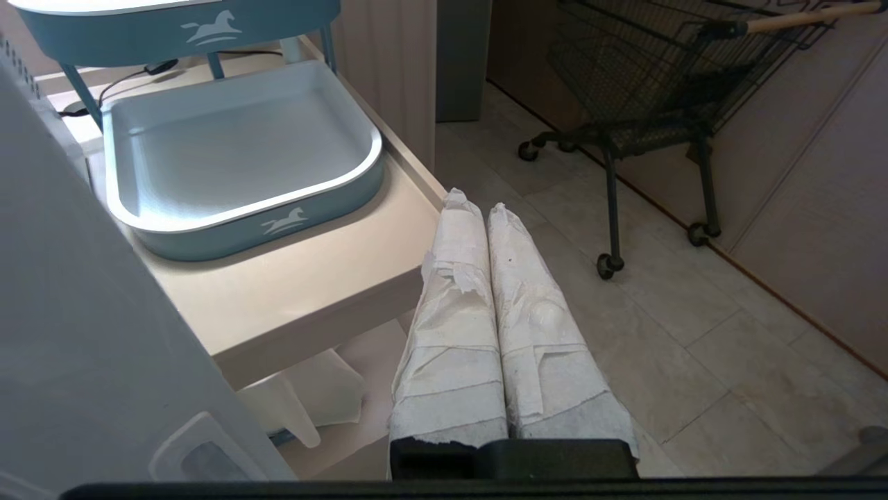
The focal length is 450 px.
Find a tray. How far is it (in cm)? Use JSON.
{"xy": [241, 153], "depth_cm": 68.7}
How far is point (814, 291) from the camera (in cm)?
157.8
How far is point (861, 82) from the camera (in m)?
1.248
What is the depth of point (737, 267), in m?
1.799
